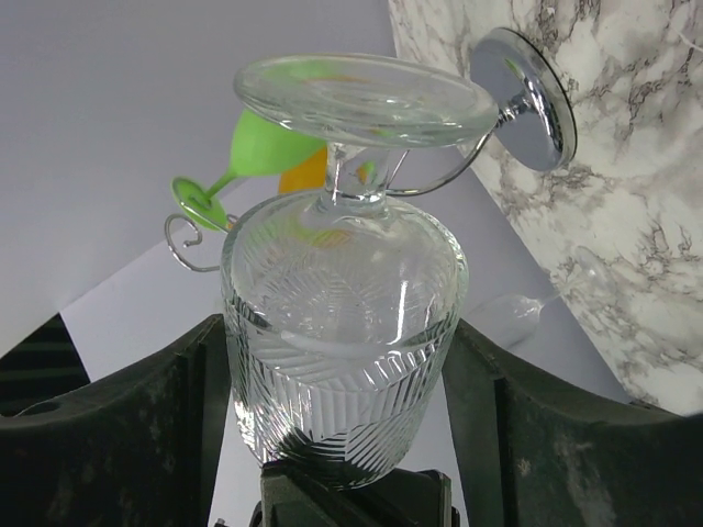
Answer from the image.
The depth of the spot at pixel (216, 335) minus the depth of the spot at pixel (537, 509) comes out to 2 inches.
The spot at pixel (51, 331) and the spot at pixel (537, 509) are 105 inches apart.
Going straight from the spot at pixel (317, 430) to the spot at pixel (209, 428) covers 1 inch.
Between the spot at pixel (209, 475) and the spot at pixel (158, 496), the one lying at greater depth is the spot at pixel (209, 475).
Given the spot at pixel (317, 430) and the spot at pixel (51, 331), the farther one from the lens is the spot at pixel (51, 331).
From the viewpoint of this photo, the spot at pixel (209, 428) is 4 inches away.
